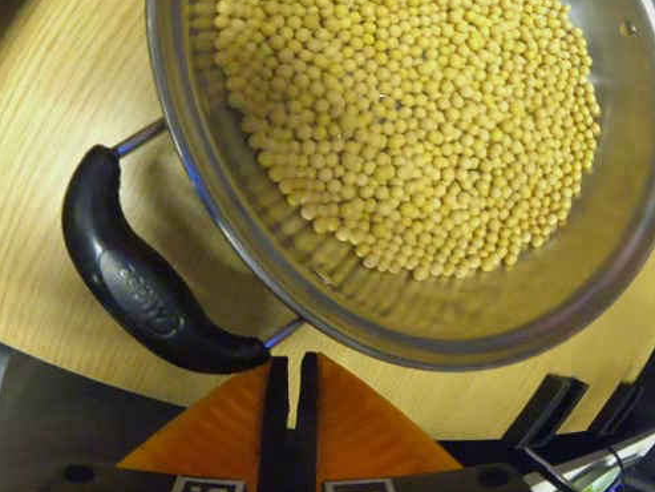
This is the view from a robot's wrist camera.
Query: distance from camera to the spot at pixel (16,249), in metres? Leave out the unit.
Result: 0.126
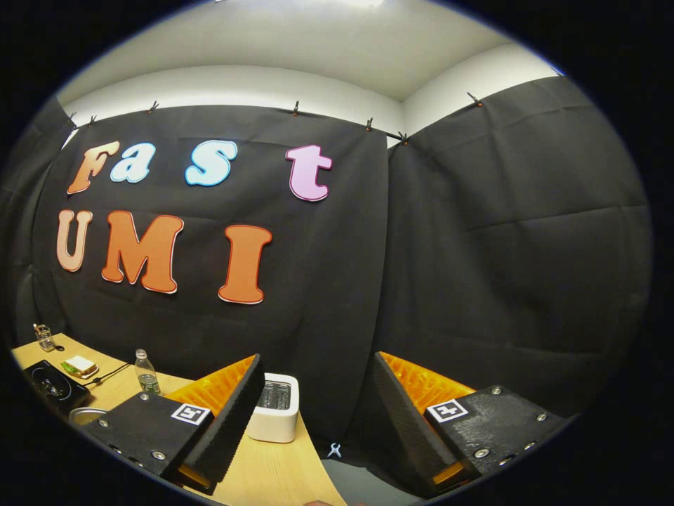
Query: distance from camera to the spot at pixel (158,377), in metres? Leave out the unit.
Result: 0.476
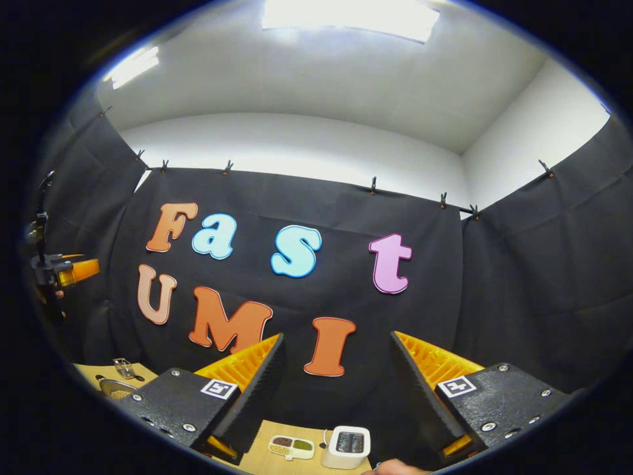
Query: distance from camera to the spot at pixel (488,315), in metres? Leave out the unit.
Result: 0.568
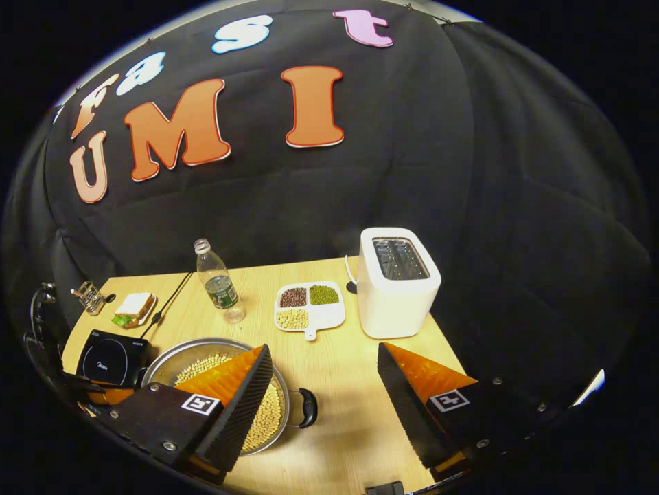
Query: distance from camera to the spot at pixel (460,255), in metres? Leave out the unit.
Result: 0.748
